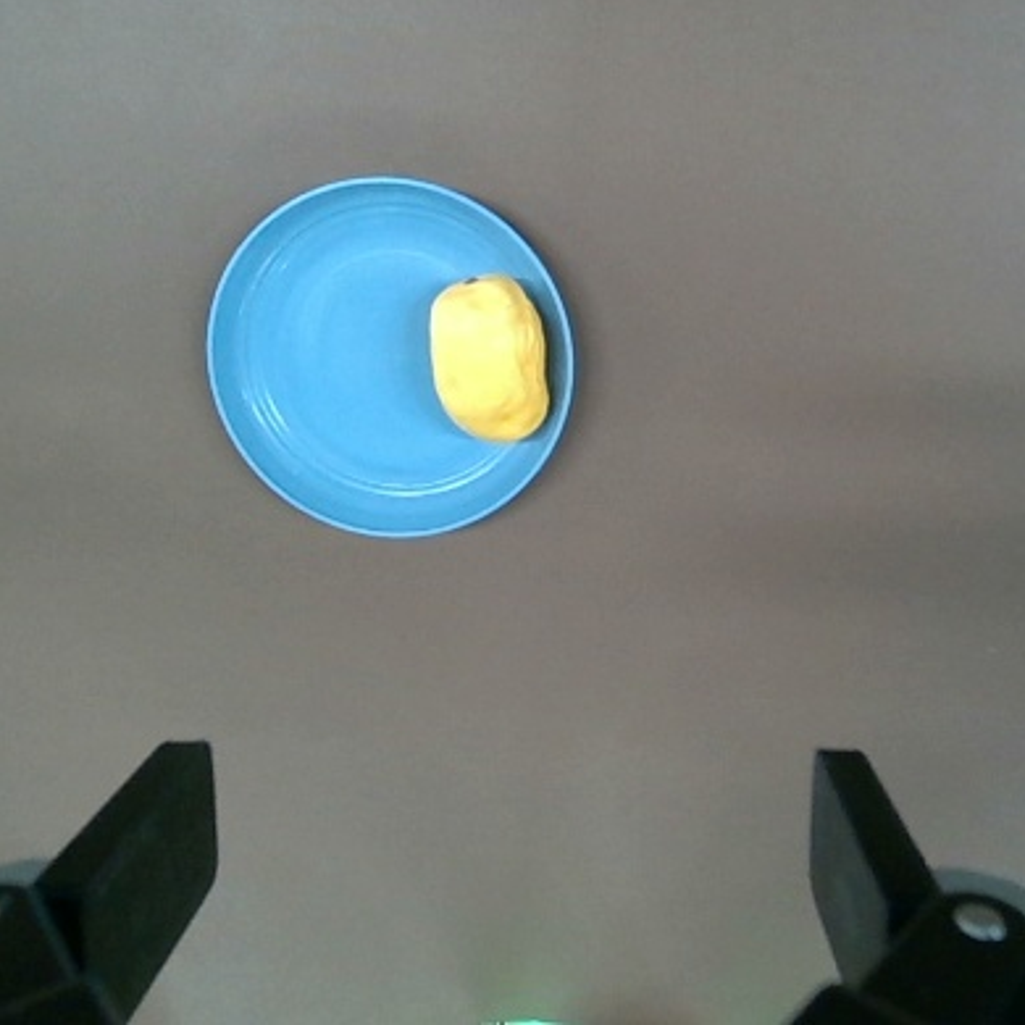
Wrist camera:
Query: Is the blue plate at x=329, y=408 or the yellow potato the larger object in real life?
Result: the blue plate
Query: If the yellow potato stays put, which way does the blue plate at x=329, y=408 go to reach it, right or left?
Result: right
